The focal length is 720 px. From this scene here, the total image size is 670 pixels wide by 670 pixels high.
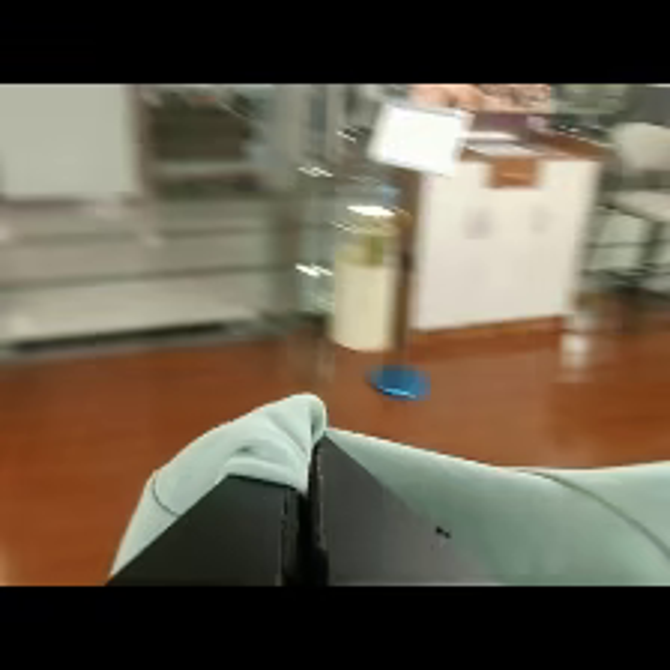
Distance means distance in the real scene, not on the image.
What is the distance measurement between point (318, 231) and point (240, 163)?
1.300 feet

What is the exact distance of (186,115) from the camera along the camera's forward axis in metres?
2.573

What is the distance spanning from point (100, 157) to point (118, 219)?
0.239 meters

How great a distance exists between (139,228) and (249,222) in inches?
16.65

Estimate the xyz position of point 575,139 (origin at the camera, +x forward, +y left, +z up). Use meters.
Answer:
(2.959, -1.086, 0.856)

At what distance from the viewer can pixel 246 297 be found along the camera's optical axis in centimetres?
295.3

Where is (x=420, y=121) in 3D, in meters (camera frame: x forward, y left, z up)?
(2.100, -0.316, 0.660)

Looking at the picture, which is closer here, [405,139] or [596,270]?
[405,139]

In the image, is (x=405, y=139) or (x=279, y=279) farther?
(x=279, y=279)

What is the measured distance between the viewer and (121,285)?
2.776m

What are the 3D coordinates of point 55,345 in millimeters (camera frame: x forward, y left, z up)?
(2792, 998, 4)

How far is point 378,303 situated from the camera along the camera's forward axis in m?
2.740

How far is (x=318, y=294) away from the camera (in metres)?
2.931

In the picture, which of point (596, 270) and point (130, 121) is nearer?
point (130, 121)

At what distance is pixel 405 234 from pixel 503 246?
0.563 metres

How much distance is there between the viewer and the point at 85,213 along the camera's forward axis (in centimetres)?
262.5

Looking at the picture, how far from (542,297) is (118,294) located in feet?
5.940

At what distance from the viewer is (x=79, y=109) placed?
96.48 inches

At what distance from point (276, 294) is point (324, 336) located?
264 mm

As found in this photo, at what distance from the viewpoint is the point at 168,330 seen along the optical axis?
2.905 m

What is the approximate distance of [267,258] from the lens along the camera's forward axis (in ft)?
9.476
